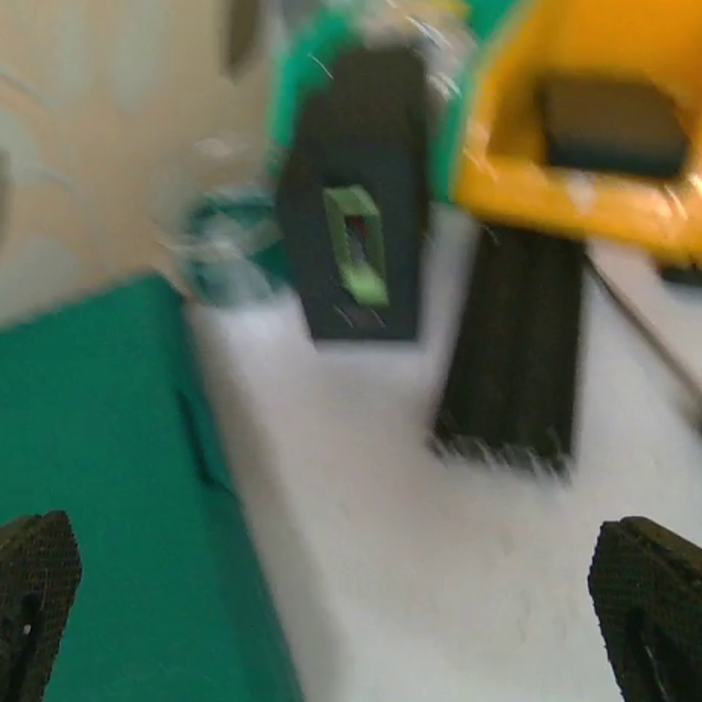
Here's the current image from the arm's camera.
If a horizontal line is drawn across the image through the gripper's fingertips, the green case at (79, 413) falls above it.
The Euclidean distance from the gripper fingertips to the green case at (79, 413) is 0.210 m.
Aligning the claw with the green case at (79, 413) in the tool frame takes 0.119 m to the left and 0.074 m down.
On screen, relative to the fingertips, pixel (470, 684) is lower.
